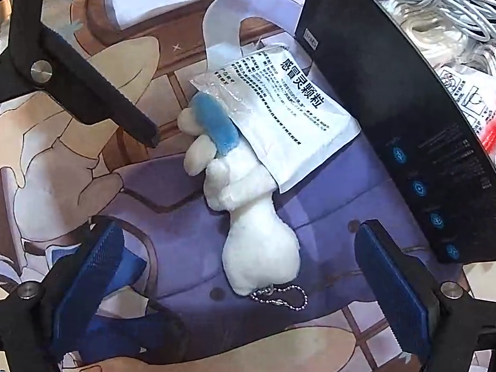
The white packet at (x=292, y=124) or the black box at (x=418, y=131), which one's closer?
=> the black box
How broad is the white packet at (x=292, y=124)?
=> about 72 mm
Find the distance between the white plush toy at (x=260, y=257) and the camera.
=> about 138 mm
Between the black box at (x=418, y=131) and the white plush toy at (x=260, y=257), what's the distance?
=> about 92 mm
